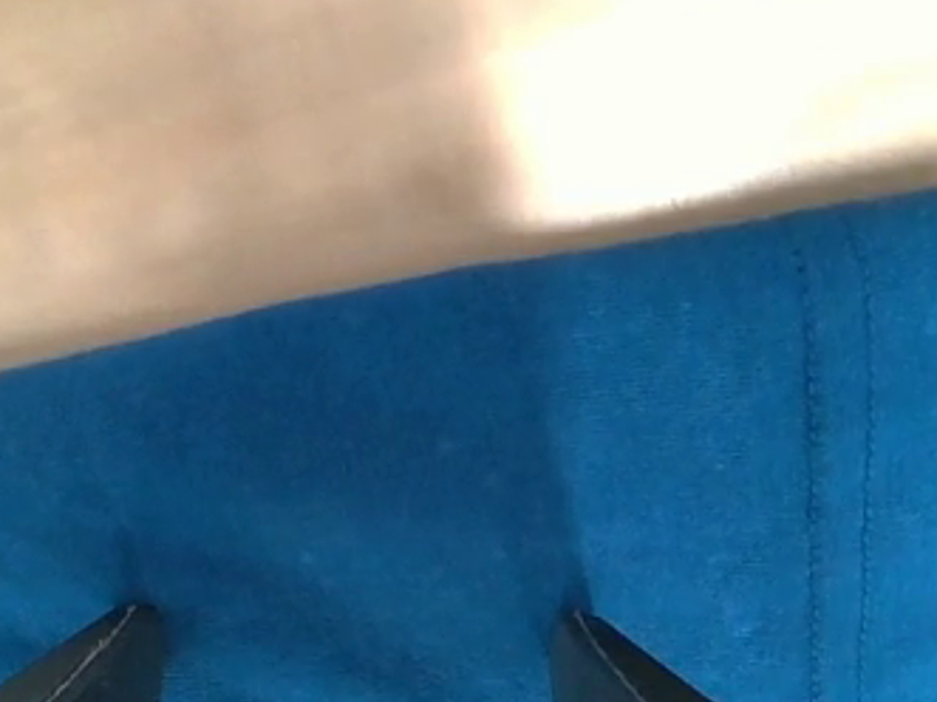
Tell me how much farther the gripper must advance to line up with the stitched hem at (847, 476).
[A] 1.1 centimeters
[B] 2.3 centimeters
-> A
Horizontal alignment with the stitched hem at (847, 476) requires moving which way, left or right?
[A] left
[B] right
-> B
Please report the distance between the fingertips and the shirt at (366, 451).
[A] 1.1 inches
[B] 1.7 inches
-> A
